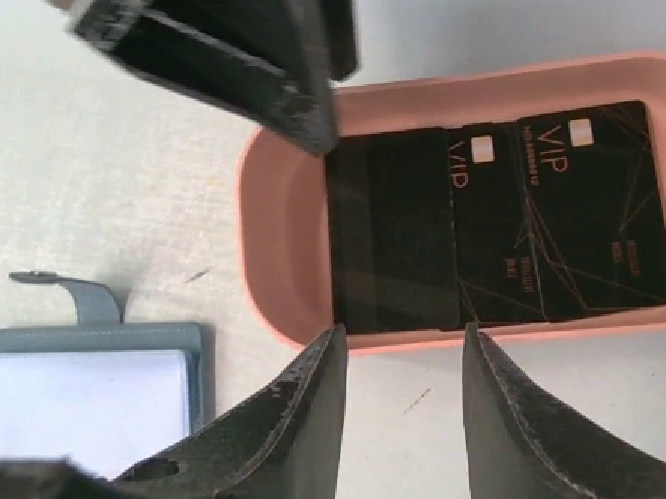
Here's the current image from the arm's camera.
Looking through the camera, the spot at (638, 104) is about 0.26 metres away.
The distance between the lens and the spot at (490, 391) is 0.10 metres.
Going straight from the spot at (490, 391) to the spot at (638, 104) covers 0.20 metres.
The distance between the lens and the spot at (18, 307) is 0.32 metres.
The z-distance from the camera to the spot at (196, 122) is 0.31 metres.
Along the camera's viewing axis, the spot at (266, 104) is 0.21 metres out.
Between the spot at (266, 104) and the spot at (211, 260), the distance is 0.11 metres.
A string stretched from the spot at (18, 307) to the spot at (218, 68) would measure 0.18 metres.
